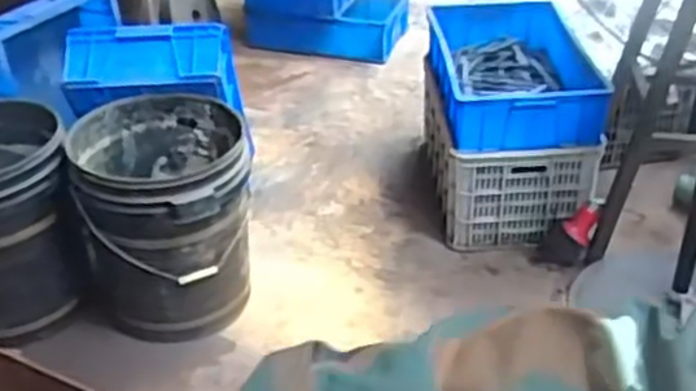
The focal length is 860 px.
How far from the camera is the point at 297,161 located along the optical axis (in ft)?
8.45

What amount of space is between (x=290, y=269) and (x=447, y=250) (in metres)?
0.40

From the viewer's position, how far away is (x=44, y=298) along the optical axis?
1849 millimetres

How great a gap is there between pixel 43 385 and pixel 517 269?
5.381ft

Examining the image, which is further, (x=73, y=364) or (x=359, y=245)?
(x=359, y=245)

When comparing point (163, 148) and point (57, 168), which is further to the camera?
point (163, 148)

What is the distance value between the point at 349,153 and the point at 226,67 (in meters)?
0.69

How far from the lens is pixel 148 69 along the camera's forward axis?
1890 mm

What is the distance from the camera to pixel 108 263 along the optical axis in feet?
5.94

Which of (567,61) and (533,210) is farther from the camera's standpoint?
(567,61)

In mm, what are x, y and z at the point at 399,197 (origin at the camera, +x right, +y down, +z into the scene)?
(142, 5, 2328)

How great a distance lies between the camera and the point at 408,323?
6.408 feet

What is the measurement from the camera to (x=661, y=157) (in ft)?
7.91

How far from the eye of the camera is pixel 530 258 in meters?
2.07

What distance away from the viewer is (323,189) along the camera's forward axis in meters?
2.40

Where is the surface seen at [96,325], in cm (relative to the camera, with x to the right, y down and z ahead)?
(-54.4, 28.2, 189.3)

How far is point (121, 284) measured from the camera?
183.2 centimetres

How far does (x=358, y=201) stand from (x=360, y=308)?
41.2 cm

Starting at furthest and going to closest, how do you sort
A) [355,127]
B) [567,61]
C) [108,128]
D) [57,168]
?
[355,127]
[567,61]
[108,128]
[57,168]

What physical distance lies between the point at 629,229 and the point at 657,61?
17.09 inches

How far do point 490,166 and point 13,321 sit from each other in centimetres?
109.6

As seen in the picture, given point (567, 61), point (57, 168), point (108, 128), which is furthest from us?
point (567, 61)

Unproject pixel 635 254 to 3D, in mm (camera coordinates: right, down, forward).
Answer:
(707, 145, 2080)
